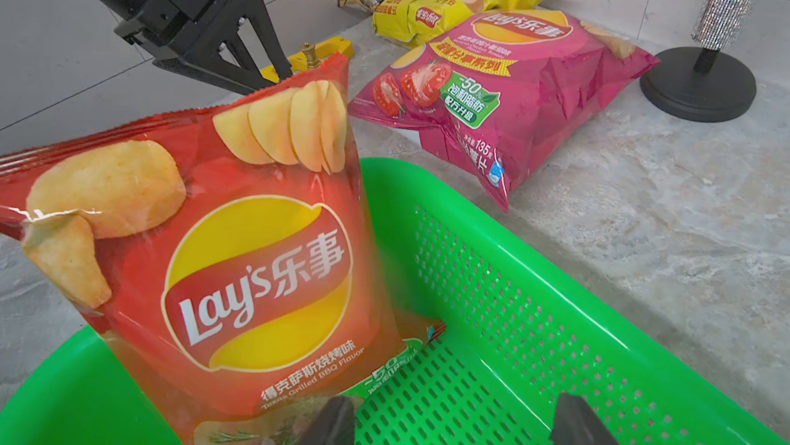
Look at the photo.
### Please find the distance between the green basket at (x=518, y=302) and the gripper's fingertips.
5.3 inches

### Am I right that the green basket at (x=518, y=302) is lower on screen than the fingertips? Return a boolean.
false

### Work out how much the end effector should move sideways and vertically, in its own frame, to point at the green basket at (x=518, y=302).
1.4 inches right, 2.7 inches down

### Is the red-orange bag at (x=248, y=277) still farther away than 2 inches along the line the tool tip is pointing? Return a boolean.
true

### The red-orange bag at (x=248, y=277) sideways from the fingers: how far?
3.8 inches left

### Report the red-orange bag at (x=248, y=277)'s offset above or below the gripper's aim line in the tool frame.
1.2 inches down

